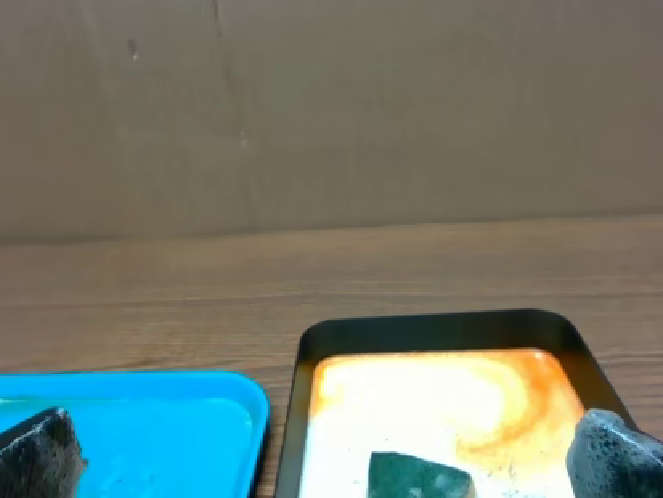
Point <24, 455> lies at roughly 7.9 cm from the camera.
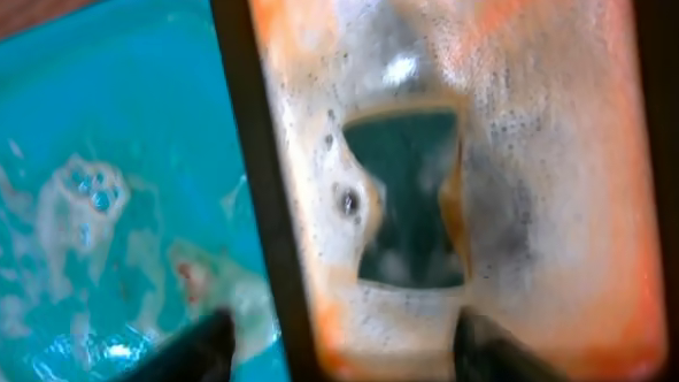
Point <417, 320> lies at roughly 19.9 cm from the camera.
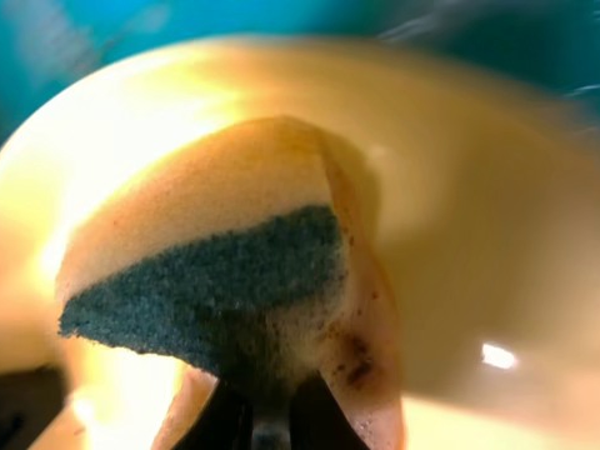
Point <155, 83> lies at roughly 9.2 cm from the camera.
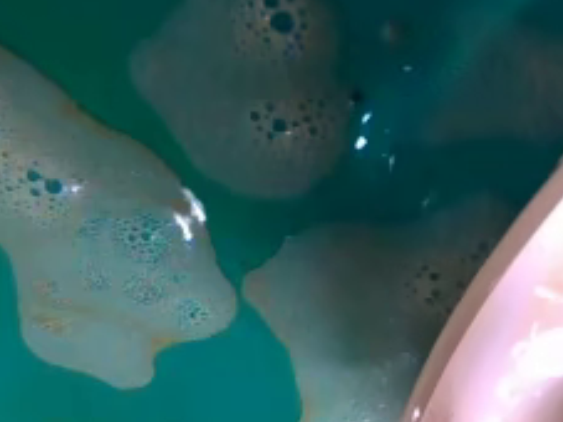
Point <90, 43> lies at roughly 8.5 cm from the camera.
